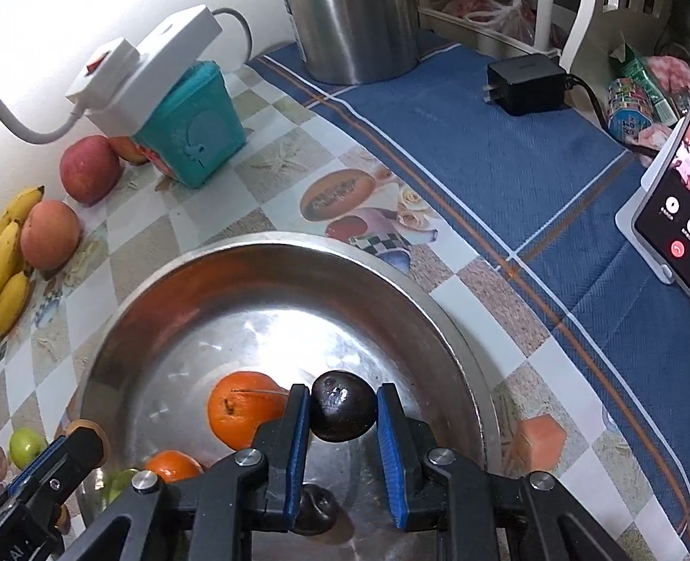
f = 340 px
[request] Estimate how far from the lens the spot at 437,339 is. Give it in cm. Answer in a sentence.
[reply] Seen from the camera, the spot at 437,339 lies at a depth of 13.8 centimeters.
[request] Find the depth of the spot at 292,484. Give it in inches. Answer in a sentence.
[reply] From the lens, the spot at 292,484 is about 2.7 inches away.
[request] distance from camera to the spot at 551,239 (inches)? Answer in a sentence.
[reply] The z-distance from the camera to the spot at 551,239 is 7.2 inches.
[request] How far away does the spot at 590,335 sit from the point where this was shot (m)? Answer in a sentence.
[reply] From where the picture was taken, the spot at 590,335 is about 0.152 meters away.
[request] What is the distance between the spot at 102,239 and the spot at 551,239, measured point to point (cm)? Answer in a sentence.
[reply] The direct distance between the spot at 102,239 and the spot at 551,239 works out to 36.6 centimeters.
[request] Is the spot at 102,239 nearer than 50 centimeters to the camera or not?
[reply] Yes
